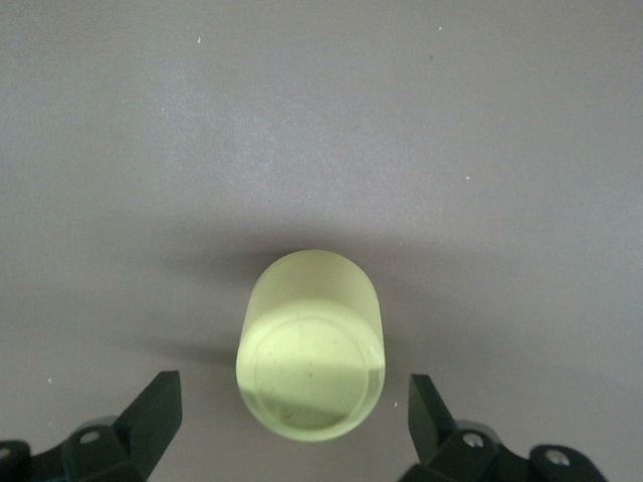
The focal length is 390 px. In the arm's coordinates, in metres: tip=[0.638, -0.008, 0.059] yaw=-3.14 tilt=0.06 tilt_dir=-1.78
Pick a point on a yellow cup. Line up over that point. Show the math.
Yellow cup: pixel (311, 346)
Spot straight below the gripper: (298, 384)
Offset right in the image: about 0.006 m
Offset up in the image: about 0.023 m
Image right, in the arm's axes = (cos(yaw), sin(yaw)) = (cos(-3.14), sin(-3.14)) = (-1.000, -0.002)
Image up, in the arm's axes = (-sin(yaw), cos(yaw)) = (0.002, -1.000)
Move = offset right * image right + offset up * image up = 0.006 * (-1.000, -0.002) + 0.023 * (0.002, -1.000) = (-0.006, -0.023) m
New position = tip + move = (0.638, -0.008) + (-0.006, -0.023) = (0.632, -0.031) m
Distance to move = sqrt((-0.006)^2 + (-0.023)^2) = 0.024 m
Lined up to begin with (within 0.02 m)? 0.024 >= 0.02, so no
